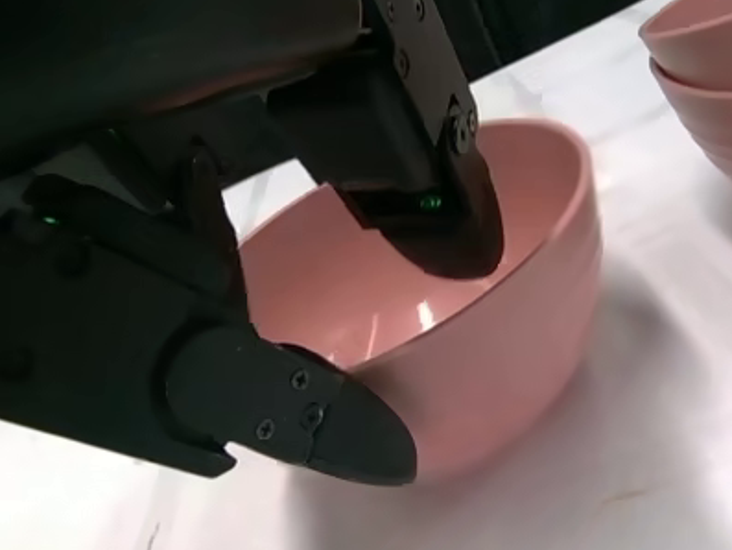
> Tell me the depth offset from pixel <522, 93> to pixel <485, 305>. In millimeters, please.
-273 millimetres
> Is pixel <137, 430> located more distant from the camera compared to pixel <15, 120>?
yes
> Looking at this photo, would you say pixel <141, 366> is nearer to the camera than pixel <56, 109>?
no
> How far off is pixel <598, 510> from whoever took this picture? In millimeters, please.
159 millimetres
